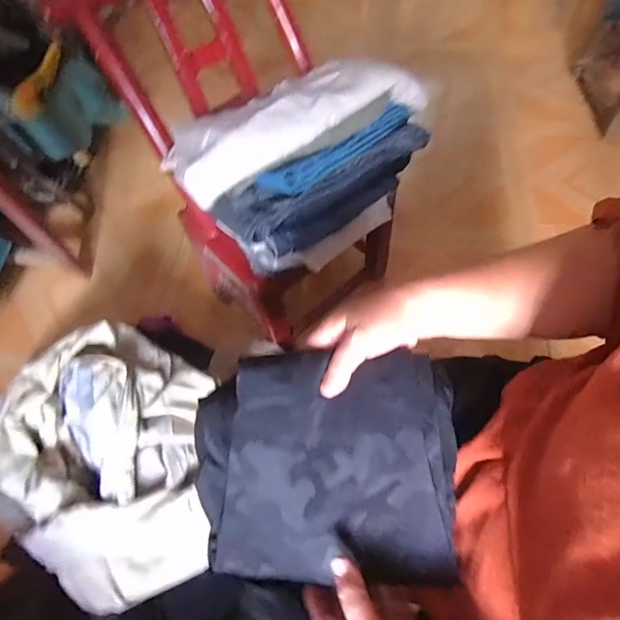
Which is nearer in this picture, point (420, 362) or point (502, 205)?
point (420, 362)

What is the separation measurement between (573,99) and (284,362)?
161.9cm

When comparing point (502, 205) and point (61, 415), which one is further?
point (502, 205)

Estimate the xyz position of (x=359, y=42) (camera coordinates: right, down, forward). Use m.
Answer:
(0.188, -1.024, 1.533)

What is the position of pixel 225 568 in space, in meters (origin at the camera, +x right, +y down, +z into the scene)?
(-0.085, 0.260, 0.402)

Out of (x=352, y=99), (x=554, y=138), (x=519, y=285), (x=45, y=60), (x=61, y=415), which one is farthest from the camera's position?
(x=554, y=138)

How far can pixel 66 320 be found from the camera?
111.8 cm

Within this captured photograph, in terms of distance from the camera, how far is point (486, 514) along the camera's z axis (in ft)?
1.155

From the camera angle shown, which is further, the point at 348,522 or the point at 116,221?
the point at 116,221

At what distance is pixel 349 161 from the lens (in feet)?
2.069

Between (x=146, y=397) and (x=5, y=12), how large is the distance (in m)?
1.259

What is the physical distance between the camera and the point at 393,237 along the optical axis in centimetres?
106.9

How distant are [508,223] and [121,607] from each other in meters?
1.207

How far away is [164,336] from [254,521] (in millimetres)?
575

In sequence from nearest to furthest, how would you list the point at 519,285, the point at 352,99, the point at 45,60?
the point at 519,285, the point at 352,99, the point at 45,60

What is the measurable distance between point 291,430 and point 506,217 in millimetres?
1033

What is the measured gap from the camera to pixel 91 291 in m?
1.142

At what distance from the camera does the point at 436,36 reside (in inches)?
66.99

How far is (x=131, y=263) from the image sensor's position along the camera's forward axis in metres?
1.164

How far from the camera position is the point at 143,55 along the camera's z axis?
3.944 ft

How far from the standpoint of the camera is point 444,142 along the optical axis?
1.270m

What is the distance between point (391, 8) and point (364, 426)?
6.101 ft

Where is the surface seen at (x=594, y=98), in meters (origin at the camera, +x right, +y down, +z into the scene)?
(1.069, -0.796, 1.506)
